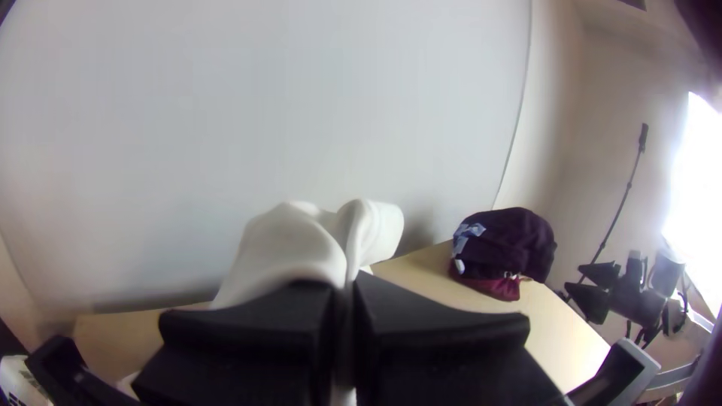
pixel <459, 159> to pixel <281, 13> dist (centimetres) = 67
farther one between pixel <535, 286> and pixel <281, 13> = pixel <535, 286>
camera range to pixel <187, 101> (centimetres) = 38
